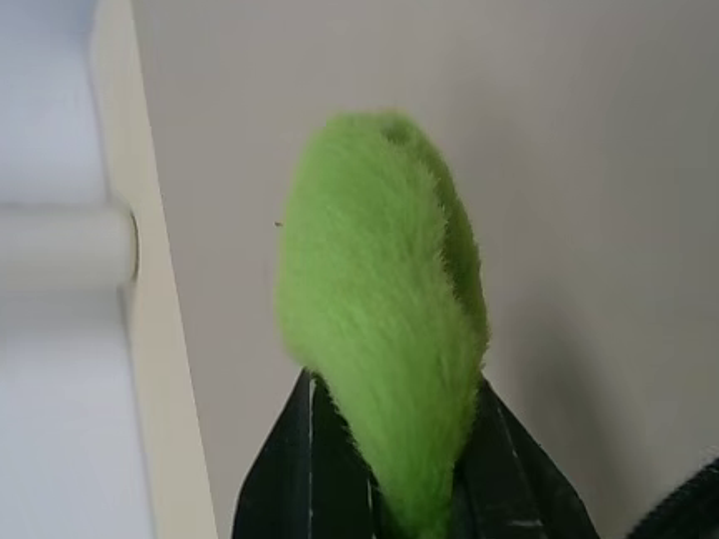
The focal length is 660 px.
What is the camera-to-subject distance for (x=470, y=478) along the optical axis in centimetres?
6.2

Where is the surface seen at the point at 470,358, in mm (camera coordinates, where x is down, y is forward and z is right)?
(9, 68, 11)

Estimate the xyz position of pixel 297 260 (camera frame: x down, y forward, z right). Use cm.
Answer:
(-0.1, 7.3, -0.7)

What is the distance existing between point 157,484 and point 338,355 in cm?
54.6

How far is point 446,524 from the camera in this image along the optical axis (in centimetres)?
6.2

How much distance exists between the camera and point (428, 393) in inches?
2.52

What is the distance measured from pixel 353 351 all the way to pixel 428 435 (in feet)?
0.04

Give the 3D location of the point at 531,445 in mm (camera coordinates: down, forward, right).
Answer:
(18, 67, 18)

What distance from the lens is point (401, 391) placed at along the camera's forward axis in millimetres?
64

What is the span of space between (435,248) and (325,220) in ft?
0.04

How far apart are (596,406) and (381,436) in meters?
0.10

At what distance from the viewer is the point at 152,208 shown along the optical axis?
1.757 ft

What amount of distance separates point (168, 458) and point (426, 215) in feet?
1.61

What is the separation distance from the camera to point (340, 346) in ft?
0.22

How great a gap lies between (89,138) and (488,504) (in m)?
0.72

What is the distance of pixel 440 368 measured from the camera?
65 mm

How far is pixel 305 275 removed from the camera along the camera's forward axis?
0.235ft

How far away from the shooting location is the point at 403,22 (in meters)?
0.21
